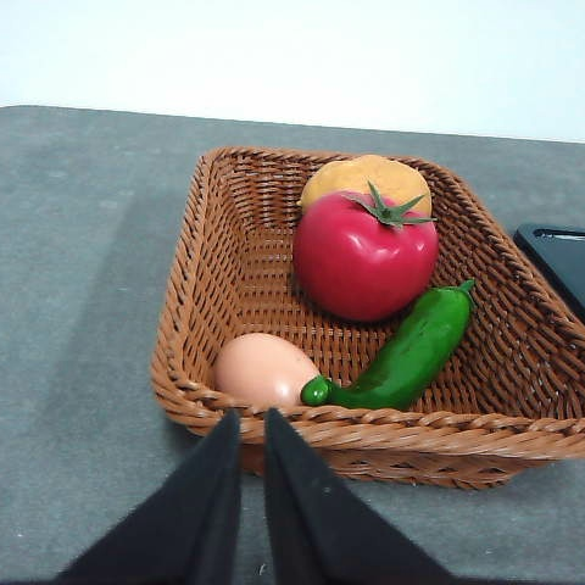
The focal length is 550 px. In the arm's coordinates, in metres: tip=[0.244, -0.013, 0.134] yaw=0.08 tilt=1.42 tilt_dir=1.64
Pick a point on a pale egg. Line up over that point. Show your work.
Pale egg: at (265, 368)
Going straight down, the gripper lands: below the image
Offset right in the image ≈ 0.008 m
Offset up in the image ≈ 0.101 m
Image right, in the arm's axes = (cos(yaw), sin(yaw)) = (cos(0.08), sin(0.08)) = (0.997, 0.080)
Image up, in the arm's axes = (-sin(yaw), cos(yaw)) = (-0.080, 0.997)
Move = offset right × image right + offset up × image up = 0.008 × (0.997, 0.080) + 0.101 × (-0.080, 0.997) = (0.000, 0.101) m
New position = tip + move = (0.244, -0.013) + (0.000, 0.101) = (0.244, 0.088) m
Distance to move = √(0.000² + 0.101²) = 0.101 m
Lined up before moving (within 0.02 m)? 0.101 ≥ 0.02, so no
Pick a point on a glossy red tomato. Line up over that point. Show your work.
Glossy red tomato: at (366, 252)
Going straight down, the gripper lands: below the image
Offset right in the image ≈ 0.064 m
Offset up in the image ≈ 0.180 m
Image right, in the arm's axes = (cos(yaw), sin(yaw)) = (cos(0.08), sin(0.08)) = (0.997, 0.080)
Image up, in the arm's axes = (-sin(yaw), cos(yaw)) = (-0.080, 0.997)
Move = offset right × image right + offset up × image up = 0.064 × (0.997, 0.080) + 0.180 × (-0.080, 0.997) = (0.049, 0.185) m
New position = tip + move = (0.244, -0.013) + (0.049, 0.185) = (0.293, 0.172) m
Distance to move = √(0.049² + 0.185²) = 0.191 m
Lined up before moving (within 0.02 m)? 0.191 ≥ 0.02, so no
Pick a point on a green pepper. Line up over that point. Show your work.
Green pepper: at (402, 354)
Going straight down, the gripper lands: below the image
Offset right in the image ≈ 0.078 m
Offset up in the image ≈ 0.133 m
Image right, in the arm's axes = (cos(yaw), sin(yaw)) = (cos(0.08), sin(0.08)) = (0.997, 0.080)
Image up, in the arm's axes = (-sin(yaw), cos(yaw)) = (-0.080, 0.997)
Move = offset right × image right + offset up × image up = 0.078 × (0.997, 0.080) + 0.133 × (-0.080, 0.997) = (0.067, 0.139) m
New position = tip + move = (0.244, -0.013) + (0.067, 0.139) = (0.311, 0.126) m
Distance to move = √(0.067² + 0.139²) = 0.154 m
Lined up before moving (within 0.02 m)? 0.154 ≥ 0.02, so no
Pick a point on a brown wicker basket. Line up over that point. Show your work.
Brown wicker basket: at (207, 255)
Going straight down, the gripper lands: below the image
Offset right in the image ≈ -0.023 m
Offset up in the image ≈ 0.190 m
Image right, in the arm's axes = (cos(yaw), sin(yaw)) = (cos(0.08), sin(0.08)) = (0.997, 0.080)
Image up, in the arm's axes = (-sin(yaw), cos(yaw)) = (-0.080, 0.997)
Move = offset right × image right + offset up × image up = -0.023 × (0.997, 0.080) + 0.190 × (-0.080, 0.997) = (-0.038, 0.188) m
New position = tip + move = (0.244, -0.013) + (-0.038, 0.188) = (0.206, 0.175) m
Distance to move = √((-0.038)² + 0.188²) = 0.192 m
Lined up before moving (within 0.02 m)? 0.192 ≥ 0.02, so no
